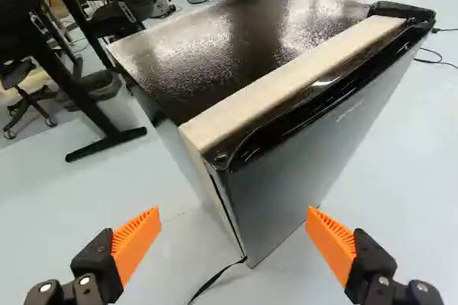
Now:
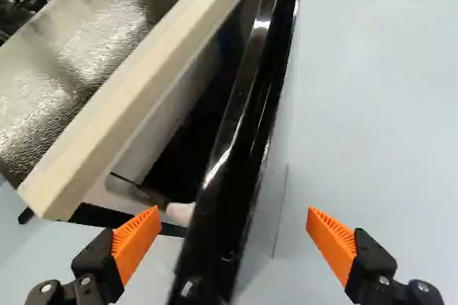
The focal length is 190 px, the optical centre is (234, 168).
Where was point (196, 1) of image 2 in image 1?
[340, 48]
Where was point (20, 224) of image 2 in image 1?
[66, 162]
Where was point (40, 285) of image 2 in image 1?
on the gripper
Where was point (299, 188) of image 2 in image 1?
hidden
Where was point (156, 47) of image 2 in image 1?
[304, 69]
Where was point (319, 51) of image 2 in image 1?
[385, 118]
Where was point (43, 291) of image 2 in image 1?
on the gripper
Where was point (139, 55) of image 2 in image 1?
[290, 70]
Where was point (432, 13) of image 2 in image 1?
out of view
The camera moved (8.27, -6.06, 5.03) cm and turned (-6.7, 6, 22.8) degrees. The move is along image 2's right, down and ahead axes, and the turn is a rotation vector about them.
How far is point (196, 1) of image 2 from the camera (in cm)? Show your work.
Same point in image 1: (340, 48)
Lens distortion: small
Without the rotation = (340, 48) rotated by (6.7, -6, -22.8) degrees = (263, -10)
Shift in x = 263 - 196 = 67 px
Pixels from centre = 263 - 234 = 29 px
Depth = (focal length × move right - pixels from centre × move ahead) / shift = (190 × 8.27 - 29 × 5.03) / 67 = (1571.3 - 145.87) / 67 = 1425.43 / 67 = 21.3 cm
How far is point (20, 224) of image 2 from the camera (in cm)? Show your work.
Same point in image 1: (66, 162)
Lens distortion: too large to triangulate
Depth ≈ 116.0 cm
